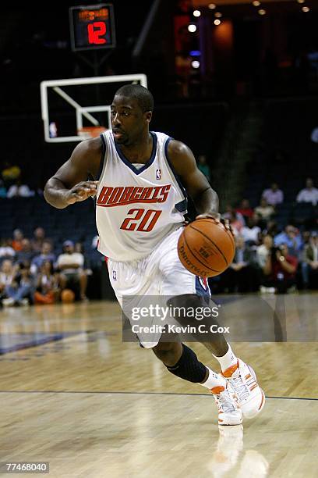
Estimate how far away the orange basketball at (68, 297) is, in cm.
1560.9
